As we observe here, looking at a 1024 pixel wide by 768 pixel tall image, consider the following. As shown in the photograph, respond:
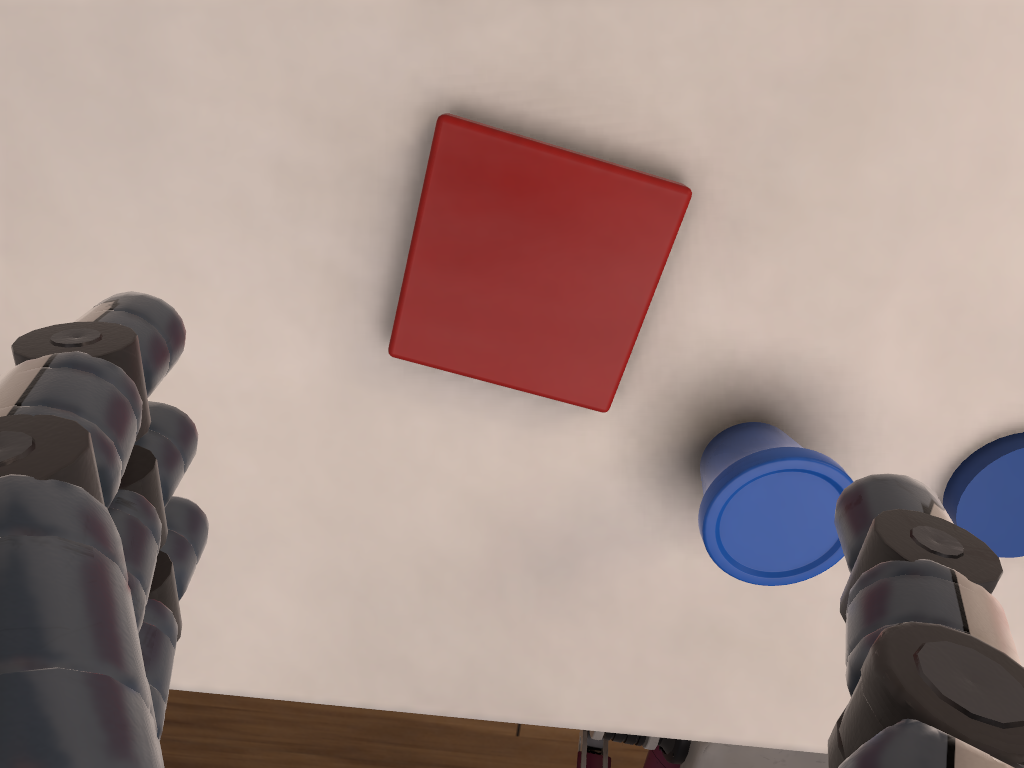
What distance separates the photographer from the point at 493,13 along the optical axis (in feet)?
0.76

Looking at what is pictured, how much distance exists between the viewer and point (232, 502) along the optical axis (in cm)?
32.6

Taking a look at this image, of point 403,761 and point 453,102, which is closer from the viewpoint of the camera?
point 453,102

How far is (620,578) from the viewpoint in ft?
1.11

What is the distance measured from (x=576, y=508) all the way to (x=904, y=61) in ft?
0.75

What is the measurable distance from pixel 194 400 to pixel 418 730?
58.03 inches

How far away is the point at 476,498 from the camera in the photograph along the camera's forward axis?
1.053 feet

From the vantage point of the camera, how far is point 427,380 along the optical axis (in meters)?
0.29

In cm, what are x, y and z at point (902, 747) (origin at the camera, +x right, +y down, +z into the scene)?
(4.4, 4.1, 7.2)

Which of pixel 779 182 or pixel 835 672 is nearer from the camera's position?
pixel 779 182

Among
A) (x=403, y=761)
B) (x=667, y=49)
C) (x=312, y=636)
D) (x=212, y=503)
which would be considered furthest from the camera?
(x=403, y=761)

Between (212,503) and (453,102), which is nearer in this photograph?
(453,102)

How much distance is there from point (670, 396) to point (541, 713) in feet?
0.71

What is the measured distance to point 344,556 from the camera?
339 mm

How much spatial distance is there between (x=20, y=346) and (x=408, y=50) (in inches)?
7.47

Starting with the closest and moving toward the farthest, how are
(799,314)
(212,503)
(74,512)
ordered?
(74,512) → (799,314) → (212,503)

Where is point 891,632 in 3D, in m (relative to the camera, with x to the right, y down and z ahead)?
(0.052, 0.034, 0.087)

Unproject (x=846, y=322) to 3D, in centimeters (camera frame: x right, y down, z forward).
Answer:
(14.4, -2.6, 27.8)

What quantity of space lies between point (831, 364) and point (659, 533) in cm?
11.5

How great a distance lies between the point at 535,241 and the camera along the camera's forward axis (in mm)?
252

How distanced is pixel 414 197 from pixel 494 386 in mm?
90

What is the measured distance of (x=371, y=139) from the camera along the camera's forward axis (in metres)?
0.25

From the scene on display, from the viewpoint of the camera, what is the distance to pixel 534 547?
1.092 feet
